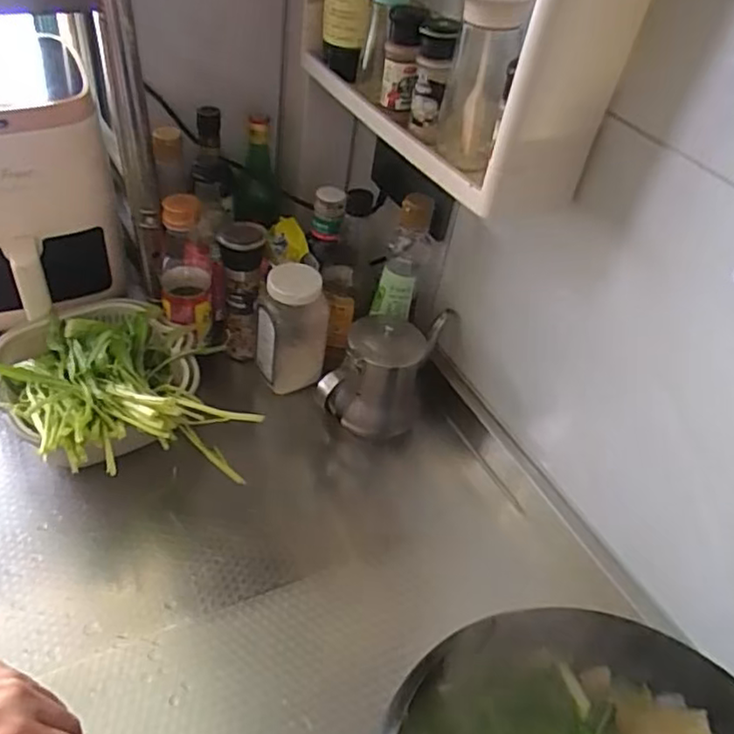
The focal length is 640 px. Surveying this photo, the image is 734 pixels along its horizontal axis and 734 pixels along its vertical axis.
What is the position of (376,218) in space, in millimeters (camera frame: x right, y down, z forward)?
(6, -198, 861)

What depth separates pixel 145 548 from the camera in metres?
0.638

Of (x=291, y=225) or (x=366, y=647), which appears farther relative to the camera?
(x=291, y=225)

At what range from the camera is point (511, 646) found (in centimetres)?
50.7

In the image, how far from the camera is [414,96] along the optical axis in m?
0.632

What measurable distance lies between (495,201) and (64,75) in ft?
2.011

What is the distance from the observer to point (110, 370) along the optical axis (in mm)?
654

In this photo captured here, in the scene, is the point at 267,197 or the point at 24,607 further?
the point at 267,197

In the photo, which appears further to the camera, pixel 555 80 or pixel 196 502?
pixel 196 502

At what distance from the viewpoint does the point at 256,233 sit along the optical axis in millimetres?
749

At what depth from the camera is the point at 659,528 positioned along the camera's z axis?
63.7 centimetres

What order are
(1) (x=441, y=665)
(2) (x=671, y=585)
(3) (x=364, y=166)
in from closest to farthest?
(1) (x=441, y=665) < (2) (x=671, y=585) < (3) (x=364, y=166)

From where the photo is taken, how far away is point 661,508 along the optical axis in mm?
631

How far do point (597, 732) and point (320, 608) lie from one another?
260mm

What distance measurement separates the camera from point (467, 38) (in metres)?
0.563

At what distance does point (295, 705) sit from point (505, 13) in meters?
0.601

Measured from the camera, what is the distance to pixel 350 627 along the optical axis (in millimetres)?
617

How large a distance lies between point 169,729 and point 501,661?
0.283m

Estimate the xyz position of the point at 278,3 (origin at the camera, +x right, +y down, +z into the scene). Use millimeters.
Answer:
(-117, -456, 803)

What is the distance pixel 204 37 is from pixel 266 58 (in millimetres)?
95

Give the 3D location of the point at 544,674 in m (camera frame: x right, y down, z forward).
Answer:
(0.130, 0.231, 0.498)

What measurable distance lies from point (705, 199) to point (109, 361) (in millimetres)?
569

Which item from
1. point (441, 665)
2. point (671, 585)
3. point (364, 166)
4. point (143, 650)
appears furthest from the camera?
point (364, 166)
